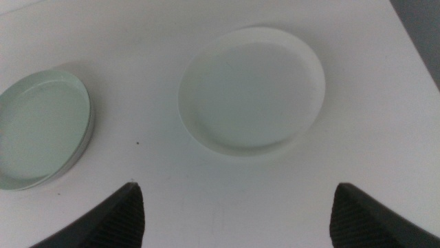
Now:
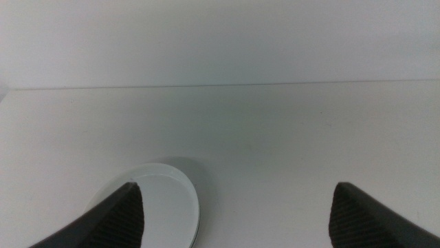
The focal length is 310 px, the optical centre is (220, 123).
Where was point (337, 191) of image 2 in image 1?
on the gripper
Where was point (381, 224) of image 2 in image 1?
on the gripper
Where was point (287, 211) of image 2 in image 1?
[170, 65]
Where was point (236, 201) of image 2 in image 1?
[123, 75]
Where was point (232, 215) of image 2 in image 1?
[122, 88]
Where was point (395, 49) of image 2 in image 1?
out of view
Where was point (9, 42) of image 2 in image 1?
out of view
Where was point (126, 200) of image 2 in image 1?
on the gripper
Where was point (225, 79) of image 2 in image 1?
out of view
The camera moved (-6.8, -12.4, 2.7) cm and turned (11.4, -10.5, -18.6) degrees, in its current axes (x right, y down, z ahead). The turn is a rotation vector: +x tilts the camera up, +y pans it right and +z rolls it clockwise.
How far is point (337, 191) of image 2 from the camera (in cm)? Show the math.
In image 1: it moves with the camera, so can't triangulate
Depth ~ 11.2 cm
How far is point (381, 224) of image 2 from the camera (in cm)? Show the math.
In image 1: it moves with the camera, so can't triangulate
Depth ~ 8.6 cm
